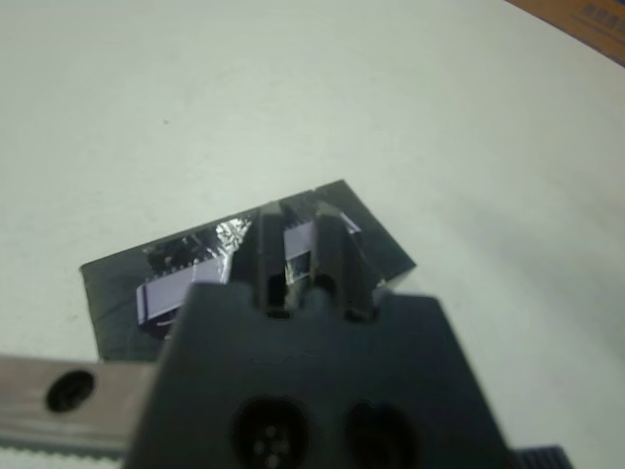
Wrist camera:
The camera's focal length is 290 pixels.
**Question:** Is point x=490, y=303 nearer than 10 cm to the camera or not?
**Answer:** no

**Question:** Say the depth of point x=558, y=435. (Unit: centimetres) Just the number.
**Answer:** 10.4

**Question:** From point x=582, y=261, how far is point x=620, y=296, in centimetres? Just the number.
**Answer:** 2.5

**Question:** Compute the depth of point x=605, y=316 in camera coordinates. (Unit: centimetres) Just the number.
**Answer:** 14.0

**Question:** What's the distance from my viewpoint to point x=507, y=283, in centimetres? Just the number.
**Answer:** 14.3

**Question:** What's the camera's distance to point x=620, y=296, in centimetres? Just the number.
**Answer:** 14.9

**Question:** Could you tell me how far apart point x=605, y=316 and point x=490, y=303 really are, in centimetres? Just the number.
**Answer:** 6.6

